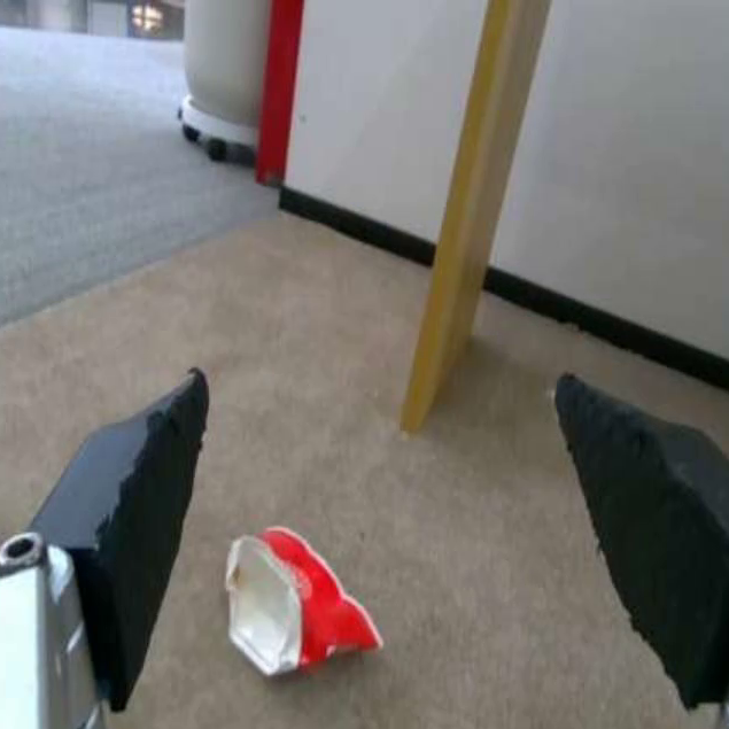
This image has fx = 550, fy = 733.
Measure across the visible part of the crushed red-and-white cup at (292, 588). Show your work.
Actual size ≈ 13.4 cm
Edges: (276, 527), (312, 664)
Apparent size = √((312 − 276)² + (664 − 527)²) = 142 px
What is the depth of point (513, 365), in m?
1.042
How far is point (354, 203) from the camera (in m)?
1.394
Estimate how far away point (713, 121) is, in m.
1.047
